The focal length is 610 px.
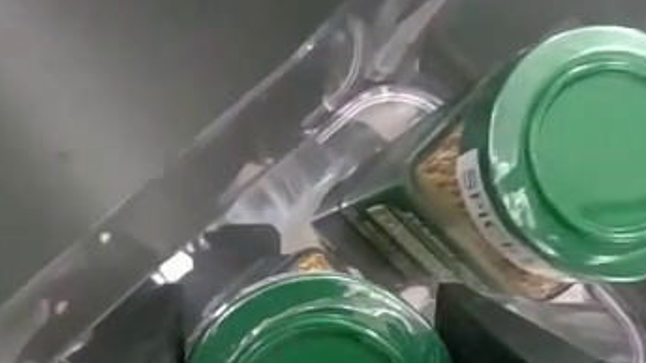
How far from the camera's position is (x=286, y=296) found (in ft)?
0.35

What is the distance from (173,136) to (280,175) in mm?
42

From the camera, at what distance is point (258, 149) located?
0.23 m

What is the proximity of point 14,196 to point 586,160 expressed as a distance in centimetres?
18.7

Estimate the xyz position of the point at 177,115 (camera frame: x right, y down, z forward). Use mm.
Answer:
(-54, -24, 223)

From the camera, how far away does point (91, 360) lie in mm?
71

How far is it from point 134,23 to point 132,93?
0.086 feet

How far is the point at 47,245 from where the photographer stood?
213mm

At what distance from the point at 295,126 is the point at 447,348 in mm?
139

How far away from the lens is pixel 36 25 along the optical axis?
22.1cm

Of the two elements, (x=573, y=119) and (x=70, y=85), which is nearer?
(x=573, y=119)

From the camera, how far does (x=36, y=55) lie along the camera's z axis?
0.721 ft

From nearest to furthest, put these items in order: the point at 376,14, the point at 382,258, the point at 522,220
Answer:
the point at 522,220 → the point at 382,258 → the point at 376,14

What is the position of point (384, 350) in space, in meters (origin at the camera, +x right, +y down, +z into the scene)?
(0.010, 0.029, 0.104)

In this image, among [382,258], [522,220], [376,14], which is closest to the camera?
[522,220]

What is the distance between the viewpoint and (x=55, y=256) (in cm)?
21.3

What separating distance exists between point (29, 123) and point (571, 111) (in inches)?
7.15

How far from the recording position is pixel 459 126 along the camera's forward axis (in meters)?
0.14

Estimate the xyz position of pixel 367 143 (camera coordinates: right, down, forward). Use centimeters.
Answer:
(1.5, -1.4, 22.9)

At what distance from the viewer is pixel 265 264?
0.709ft

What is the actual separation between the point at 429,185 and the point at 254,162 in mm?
92

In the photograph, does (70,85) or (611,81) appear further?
(70,85)

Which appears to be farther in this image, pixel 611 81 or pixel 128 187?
pixel 128 187
